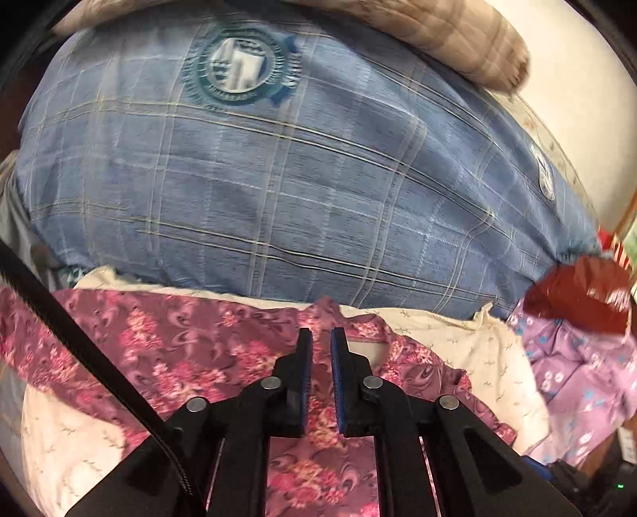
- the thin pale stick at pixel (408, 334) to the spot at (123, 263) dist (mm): can't see any thin pale stick
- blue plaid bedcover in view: Y
